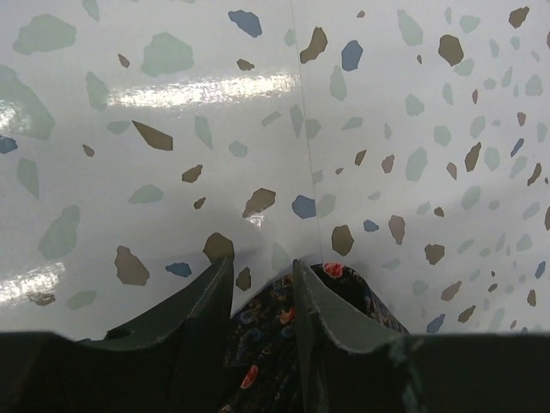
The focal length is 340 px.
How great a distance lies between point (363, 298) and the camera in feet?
0.50

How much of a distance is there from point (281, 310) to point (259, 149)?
3.31 inches

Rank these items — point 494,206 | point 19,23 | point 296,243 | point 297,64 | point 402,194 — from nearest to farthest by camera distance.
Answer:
1. point 19,23
2. point 297,64
3. point 296,243
4. point 402,194
5. point 494,206

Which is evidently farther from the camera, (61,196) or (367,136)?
(367,136)

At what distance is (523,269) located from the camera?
0.898 ft

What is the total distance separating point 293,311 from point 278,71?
0.12m

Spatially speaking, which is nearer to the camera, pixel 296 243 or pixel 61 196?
pixel 61 196

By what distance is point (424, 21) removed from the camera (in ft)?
0.61

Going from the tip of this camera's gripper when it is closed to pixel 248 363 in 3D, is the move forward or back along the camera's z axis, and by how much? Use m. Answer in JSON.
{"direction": "forward", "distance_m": 0.024}

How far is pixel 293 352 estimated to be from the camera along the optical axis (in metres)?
0.18

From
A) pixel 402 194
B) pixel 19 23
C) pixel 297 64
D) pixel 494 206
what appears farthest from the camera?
pixel 494 206

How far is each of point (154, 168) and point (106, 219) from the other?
2.9 centimetres

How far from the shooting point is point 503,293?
268mm

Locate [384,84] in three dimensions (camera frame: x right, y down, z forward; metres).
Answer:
(0.057, -0.068, 0.183)

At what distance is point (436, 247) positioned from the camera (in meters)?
0.23

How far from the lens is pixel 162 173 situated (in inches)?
5.75

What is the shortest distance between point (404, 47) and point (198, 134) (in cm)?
12.3

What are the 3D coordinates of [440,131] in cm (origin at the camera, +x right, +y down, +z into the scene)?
(9.9, -4.8, 20.6)

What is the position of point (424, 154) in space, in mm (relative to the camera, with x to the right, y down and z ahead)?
(88, -34, 204)

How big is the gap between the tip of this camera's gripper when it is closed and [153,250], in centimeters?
5.0

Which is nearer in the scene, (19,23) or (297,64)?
(19,23)

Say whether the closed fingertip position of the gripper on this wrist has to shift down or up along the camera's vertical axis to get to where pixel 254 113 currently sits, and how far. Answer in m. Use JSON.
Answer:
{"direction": "up", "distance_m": 0.069}

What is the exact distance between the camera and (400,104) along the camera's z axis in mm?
190

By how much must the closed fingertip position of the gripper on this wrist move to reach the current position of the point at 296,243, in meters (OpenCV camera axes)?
(0.017, -0.006, 0.032)

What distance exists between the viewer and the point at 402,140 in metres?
0.20

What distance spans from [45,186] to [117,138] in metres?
0.03

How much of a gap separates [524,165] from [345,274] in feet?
0.60
